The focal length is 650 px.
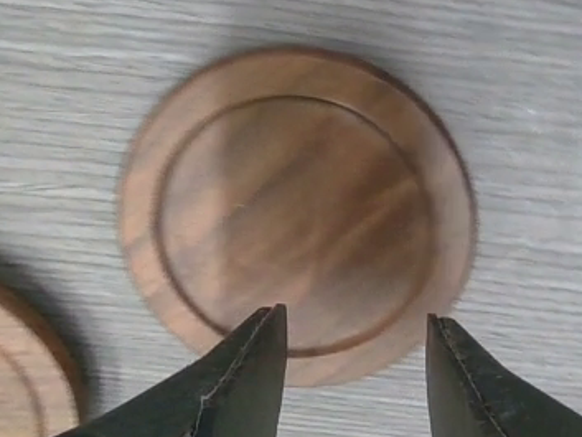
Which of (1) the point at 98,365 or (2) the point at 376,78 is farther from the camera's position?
(1) the point at 98,365

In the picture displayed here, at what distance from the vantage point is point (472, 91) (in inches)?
5.93

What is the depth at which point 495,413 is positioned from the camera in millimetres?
85

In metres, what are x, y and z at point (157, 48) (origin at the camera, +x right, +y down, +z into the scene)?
(-0.031, -0.039, 0.157)

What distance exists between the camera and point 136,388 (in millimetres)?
192

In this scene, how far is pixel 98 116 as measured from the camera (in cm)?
16.4

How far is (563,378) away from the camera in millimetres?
174

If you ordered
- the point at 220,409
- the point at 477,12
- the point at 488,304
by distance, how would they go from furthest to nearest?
1. the point at 488,304
2. the point at 477,12
3. the point at 220,409

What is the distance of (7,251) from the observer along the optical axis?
0.595 feet

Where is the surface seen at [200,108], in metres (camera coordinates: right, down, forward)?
(-0.021, -0.026, 0.158)

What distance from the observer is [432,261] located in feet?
0.534

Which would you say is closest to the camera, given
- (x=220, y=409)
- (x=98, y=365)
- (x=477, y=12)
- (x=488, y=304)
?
(x=220, y=409)

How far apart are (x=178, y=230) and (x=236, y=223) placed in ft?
0.051

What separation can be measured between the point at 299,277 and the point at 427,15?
0.234 feet

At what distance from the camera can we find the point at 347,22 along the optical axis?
0.491 ft

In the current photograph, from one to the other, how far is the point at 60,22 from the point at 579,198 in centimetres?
13.1

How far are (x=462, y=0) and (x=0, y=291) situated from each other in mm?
140

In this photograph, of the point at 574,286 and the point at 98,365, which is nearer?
the point at 574,286

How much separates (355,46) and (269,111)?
0.082 feet

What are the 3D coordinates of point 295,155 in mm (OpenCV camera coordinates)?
(2, -15, 158)

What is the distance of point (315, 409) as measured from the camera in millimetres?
187

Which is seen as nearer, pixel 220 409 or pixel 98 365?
pixel 220 409

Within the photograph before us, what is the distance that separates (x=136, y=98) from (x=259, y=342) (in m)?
0.072
